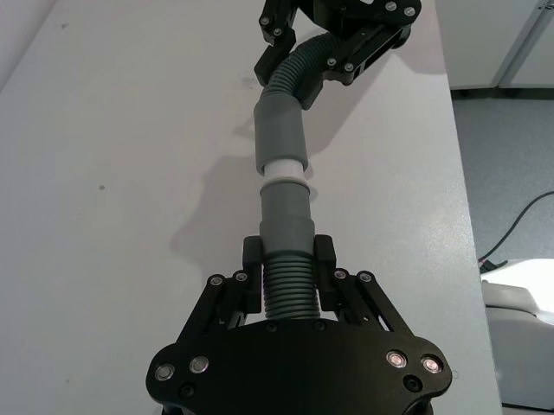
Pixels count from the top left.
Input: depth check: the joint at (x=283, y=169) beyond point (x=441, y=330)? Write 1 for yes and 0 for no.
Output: 0
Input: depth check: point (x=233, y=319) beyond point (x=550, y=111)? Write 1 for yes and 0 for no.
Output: 0
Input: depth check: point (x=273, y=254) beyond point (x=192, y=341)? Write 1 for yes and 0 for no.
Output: 1
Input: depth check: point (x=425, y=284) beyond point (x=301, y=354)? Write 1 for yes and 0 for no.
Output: 1
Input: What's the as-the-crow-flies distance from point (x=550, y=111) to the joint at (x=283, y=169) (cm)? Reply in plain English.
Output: I'd say 160.6 centimetres.
